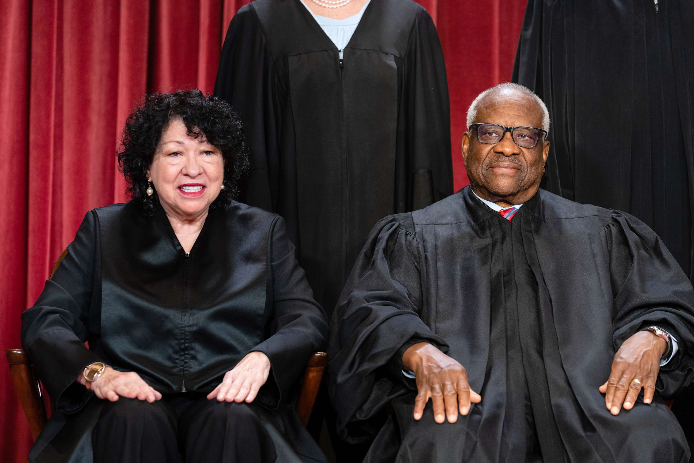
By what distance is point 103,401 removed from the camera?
4207 mm

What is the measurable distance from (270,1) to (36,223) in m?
1.77

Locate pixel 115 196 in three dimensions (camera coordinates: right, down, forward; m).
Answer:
(-1.14, -0.17, 6.97)

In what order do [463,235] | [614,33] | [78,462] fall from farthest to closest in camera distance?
[614,33]
[463,235]
[78,462]

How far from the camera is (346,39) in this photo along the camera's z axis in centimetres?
574

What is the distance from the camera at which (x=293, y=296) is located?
491cm

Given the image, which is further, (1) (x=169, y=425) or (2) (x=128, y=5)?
(2) (x=128, y=5)

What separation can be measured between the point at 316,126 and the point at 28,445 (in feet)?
7.30

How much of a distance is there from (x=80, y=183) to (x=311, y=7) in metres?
1.72

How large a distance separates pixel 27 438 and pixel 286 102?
2143mm

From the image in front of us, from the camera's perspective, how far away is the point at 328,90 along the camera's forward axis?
5656 mm

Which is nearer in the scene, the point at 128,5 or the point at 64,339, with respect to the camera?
the point at 64,339

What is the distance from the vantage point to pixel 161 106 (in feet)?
16.6

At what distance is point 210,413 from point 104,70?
3.33m

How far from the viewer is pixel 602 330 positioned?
179 inches

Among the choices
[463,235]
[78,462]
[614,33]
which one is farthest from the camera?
[614,33]

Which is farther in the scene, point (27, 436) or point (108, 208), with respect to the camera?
point (27, 436)

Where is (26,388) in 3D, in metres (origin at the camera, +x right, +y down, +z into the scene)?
(-0.99, 0.48, 4.33)

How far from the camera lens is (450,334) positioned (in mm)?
4551

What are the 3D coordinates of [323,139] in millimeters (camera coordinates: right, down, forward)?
(-94, -370, 5687)

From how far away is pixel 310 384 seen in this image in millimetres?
4457

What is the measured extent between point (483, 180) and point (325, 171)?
0.80m

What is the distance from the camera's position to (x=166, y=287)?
476cm
